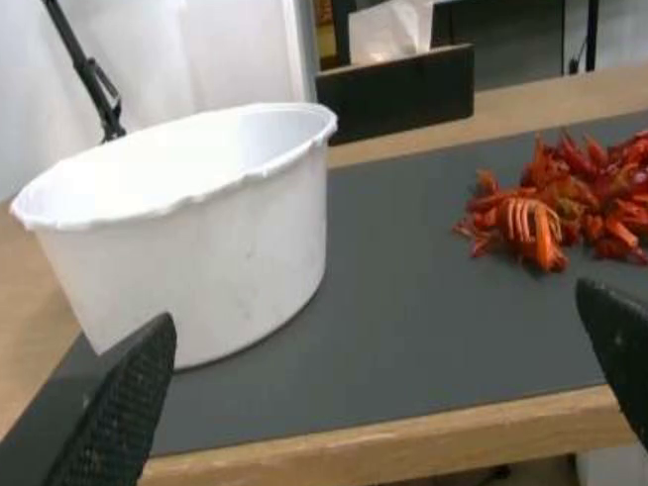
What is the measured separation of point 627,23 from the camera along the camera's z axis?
2.874 metres

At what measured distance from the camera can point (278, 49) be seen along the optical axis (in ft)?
2.772

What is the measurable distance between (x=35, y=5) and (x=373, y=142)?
1.941 feet

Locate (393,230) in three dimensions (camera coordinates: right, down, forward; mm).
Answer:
(66, -9, 454)

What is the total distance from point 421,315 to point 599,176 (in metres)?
0.193

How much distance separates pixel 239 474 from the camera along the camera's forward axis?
0.283 meters

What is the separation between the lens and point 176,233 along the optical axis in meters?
0.309

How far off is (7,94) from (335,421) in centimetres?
85.3

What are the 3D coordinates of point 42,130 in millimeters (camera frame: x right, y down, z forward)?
(-510, -153, 885)

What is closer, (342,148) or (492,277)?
(492,277)

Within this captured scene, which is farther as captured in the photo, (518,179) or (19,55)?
(19,55)

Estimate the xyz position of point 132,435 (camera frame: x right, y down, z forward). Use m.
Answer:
(-0.035, 0.027, 0.089)

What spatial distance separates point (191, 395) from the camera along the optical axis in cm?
32.8

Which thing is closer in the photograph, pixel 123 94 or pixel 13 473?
pixel 13 473

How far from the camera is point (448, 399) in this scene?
0.933ft

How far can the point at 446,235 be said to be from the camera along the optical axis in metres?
0.431

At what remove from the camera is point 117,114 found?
75.7cm

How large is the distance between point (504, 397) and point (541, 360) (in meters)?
0.035

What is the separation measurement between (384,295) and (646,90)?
599 millimetres

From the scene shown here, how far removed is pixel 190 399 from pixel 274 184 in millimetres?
123

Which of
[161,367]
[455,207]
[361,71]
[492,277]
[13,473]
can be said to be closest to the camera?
[13,473]

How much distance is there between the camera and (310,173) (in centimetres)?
35.5

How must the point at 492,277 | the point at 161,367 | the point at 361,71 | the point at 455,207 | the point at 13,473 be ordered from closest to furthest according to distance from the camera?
the point at 13,473
the point at 161,367
the point at 492,277
the point at 455,207
the point at 361,71
